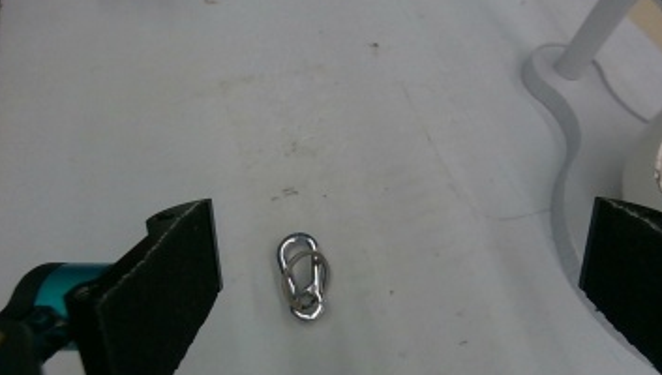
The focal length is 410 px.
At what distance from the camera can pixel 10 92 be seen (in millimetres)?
274

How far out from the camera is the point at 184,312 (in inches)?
3.19

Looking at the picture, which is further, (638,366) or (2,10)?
(2,10)

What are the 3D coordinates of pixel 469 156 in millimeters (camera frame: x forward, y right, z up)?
(265, 92, 20)

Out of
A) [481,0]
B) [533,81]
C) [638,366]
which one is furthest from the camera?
[481,0]

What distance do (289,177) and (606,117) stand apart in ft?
0.729

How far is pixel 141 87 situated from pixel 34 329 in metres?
0.250

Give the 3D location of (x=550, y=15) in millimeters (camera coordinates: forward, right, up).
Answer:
(351, 194, 151)

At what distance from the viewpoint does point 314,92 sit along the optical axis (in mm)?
287

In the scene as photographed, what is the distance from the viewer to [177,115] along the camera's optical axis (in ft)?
0.887

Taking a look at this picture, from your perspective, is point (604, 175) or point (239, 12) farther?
point (239, 12)

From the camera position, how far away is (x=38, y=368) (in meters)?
0.053

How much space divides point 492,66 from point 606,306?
26.7 cm

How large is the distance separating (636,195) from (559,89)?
0.120 m

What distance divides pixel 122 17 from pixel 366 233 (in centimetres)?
24.7

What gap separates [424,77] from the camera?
301 mm

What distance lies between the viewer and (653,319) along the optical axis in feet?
0.233

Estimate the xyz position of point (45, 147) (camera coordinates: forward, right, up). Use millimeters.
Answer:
(254, -170, 24)

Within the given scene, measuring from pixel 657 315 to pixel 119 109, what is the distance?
0.289 metres

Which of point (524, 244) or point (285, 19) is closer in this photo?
point (524, 244)

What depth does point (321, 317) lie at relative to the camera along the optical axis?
20.7 cm

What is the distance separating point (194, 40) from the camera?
0.308 metres

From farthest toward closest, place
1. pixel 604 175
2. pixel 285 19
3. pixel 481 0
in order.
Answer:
pixel 481 0 → pixel 285 19 → pixel 604 175
